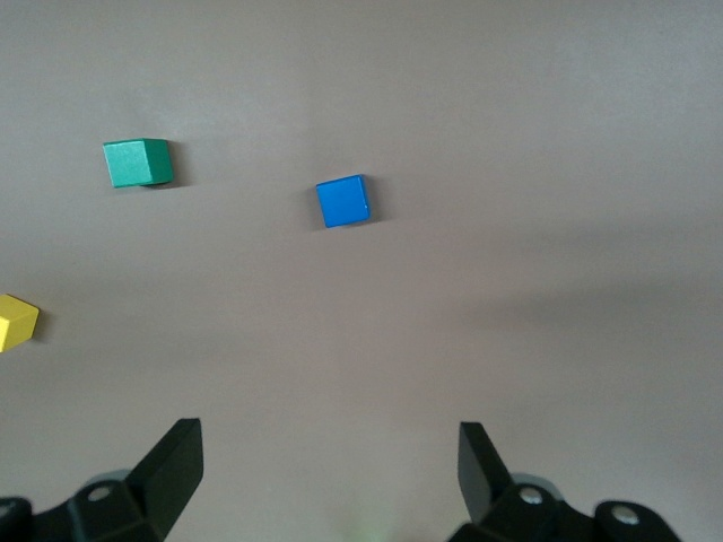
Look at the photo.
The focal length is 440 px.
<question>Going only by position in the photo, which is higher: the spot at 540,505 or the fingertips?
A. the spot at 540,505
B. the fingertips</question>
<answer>B</answer>
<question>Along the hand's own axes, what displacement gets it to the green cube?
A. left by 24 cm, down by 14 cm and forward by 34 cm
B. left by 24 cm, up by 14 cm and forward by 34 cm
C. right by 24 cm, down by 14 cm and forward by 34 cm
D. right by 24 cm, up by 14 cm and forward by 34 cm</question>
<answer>B</answer>
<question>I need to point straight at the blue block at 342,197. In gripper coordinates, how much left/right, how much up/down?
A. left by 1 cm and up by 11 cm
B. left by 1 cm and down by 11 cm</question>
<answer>A</answer>
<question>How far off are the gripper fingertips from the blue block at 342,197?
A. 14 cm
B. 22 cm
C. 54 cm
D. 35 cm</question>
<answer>D</answer>
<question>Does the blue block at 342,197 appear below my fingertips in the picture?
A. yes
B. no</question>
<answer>B</answer>
